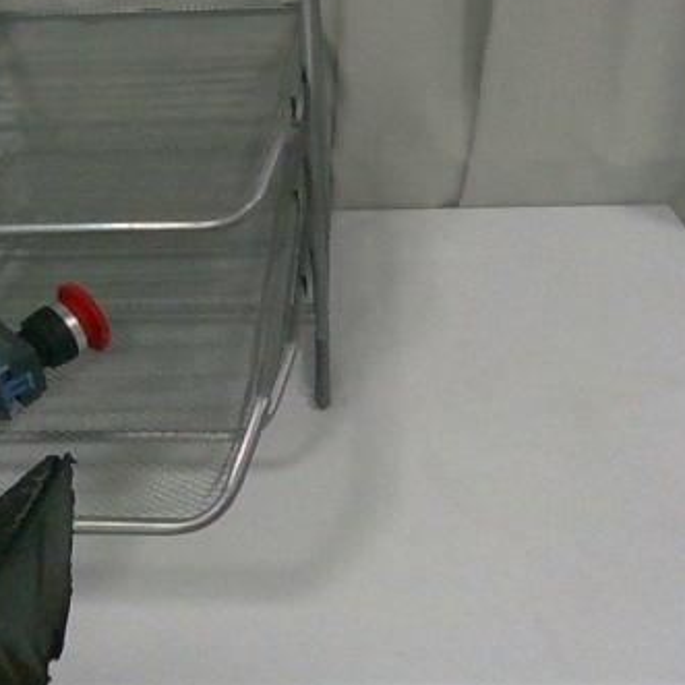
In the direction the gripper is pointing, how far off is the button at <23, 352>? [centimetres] 23.0 cm
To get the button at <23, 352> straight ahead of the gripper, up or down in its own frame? Down
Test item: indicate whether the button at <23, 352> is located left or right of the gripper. Left
